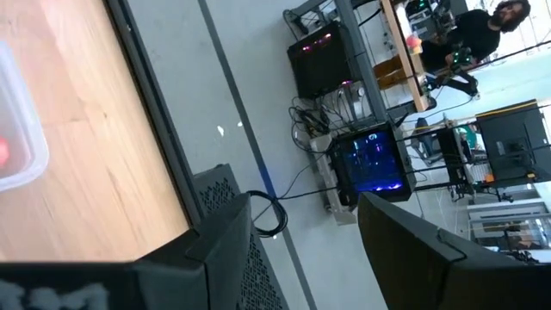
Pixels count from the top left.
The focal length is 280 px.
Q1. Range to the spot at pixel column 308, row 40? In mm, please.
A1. ~2257 millimeters.

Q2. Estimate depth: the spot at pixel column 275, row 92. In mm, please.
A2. ~2058 millimeters.

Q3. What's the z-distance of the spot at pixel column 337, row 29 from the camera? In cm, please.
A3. ~210.5 centimeters.

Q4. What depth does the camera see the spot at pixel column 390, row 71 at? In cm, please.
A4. ~236.0 centimeters.

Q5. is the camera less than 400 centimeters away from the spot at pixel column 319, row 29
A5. Yes.

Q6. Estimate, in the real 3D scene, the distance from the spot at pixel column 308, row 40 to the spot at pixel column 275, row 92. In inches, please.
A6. ~22.6 inches.

